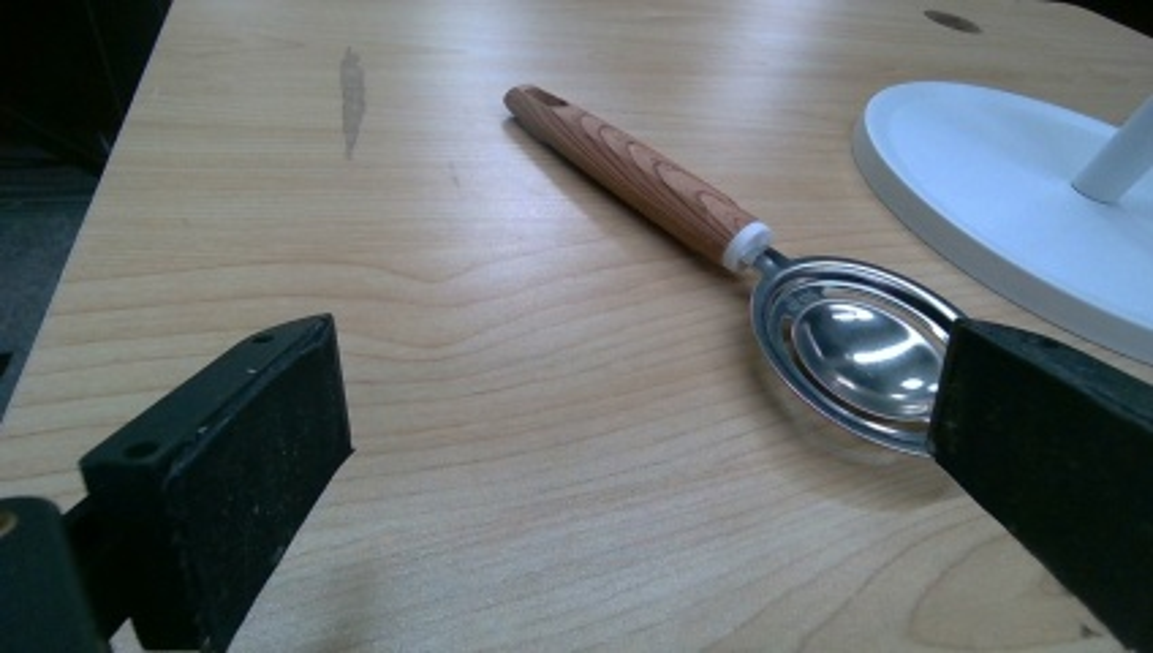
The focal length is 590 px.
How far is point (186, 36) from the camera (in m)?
0.243
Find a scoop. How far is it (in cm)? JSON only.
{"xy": [849, 322], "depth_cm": 16.2}
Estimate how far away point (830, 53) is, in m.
0.370
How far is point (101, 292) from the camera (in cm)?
14.6
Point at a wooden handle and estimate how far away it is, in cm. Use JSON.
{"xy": [694, 210], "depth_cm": 18.4}
